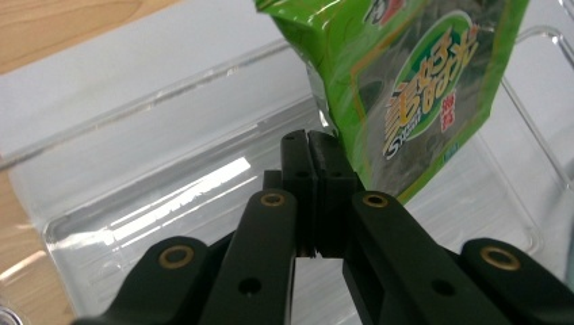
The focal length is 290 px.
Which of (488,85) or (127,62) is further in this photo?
(127,62)

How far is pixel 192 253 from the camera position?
6.2 centimetres

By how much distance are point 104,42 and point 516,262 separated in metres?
0.217

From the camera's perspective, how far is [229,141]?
0.173m

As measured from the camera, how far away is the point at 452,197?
182 mm

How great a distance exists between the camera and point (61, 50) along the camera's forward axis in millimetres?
174

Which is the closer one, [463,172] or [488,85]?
[488,85]

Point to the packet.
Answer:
[420, 87]

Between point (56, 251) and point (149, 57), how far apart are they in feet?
0.392

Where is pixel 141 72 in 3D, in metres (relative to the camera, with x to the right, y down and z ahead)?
(-0.087, -0.054, 0.175)

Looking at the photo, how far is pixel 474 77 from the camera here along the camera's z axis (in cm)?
12.1

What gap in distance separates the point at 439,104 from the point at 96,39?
0.193m

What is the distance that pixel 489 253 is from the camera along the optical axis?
0.202 ft

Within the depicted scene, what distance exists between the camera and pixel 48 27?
191 millimetres

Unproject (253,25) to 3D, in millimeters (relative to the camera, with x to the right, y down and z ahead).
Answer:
(-21, -88, 187)

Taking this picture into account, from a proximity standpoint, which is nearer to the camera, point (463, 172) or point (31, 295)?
point (31, 295)

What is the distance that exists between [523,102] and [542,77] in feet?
0.083

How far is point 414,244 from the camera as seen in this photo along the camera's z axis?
6.2cm

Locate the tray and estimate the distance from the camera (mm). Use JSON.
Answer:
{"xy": [169, 197], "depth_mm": 165}
